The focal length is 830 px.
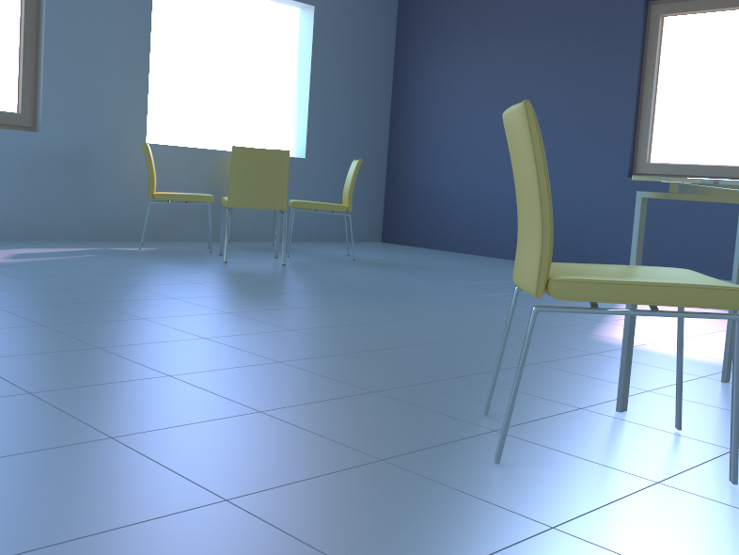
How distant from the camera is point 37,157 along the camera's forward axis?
553 cm

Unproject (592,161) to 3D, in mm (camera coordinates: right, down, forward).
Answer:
(1672, -869, 6176)

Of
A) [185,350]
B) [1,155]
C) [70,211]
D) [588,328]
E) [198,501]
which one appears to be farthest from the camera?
[70,211]

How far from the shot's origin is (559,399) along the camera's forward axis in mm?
2175

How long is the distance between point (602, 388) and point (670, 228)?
3762mm

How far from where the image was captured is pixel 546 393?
2228 mm

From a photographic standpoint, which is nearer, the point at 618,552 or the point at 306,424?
the point at 618,552

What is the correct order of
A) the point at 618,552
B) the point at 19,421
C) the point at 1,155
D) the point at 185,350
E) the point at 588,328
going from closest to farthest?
the point at 618,552, the point at 19,421, the point at 185,350, the point at 588,328, the point at 1,155

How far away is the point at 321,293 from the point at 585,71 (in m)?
3.34

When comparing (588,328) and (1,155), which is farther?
(1,155)

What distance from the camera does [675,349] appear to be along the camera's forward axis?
10.0ft

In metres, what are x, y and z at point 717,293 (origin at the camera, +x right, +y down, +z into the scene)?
(0.65, 0.03, 1.54)

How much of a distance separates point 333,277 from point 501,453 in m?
3.06

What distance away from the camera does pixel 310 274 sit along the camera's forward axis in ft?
15.5

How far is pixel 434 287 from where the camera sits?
449 cm

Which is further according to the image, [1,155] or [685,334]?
[1,155]

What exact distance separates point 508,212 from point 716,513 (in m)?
5.43

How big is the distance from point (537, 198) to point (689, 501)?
2.01 feet

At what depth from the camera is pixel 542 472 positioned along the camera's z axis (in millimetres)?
1587

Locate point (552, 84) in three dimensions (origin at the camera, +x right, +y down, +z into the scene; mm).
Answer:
(1422, -1502, 6409)

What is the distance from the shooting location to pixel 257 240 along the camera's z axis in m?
6.83

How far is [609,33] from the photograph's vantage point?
6039 millimetres

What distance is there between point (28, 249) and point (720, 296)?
4.38 meters
